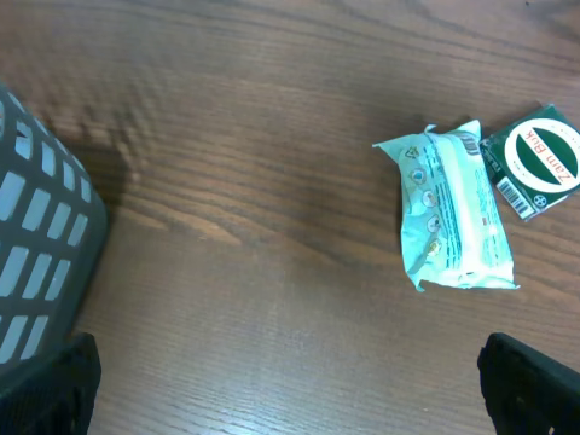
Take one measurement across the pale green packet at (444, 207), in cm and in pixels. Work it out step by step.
Actual span ≈ 11.1 cm
Edge pixels: (426, 129), (464, 288)
Span in pixels = sqrt((464 - 426)^2 + (288 - 129)^2) = 163 px
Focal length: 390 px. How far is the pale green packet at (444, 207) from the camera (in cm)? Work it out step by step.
Distance = focal length * actual span / span in pixels = 390 * 11.1 / 163 = 26.6 cm
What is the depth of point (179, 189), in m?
0.318
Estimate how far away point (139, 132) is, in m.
0.336
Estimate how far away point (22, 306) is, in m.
0.217
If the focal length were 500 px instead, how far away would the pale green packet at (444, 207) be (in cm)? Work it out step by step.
Distance = focal length * actual span / span in pixels = 500 * 11.1 / 163 = 34.0 cm
